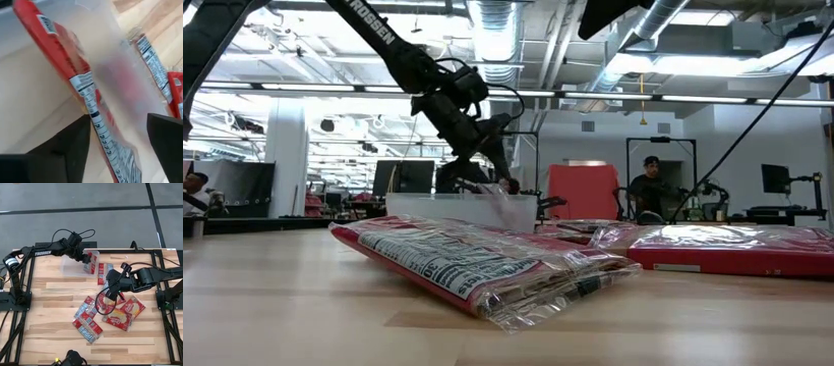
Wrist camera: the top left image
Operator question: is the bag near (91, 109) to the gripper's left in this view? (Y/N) Y.
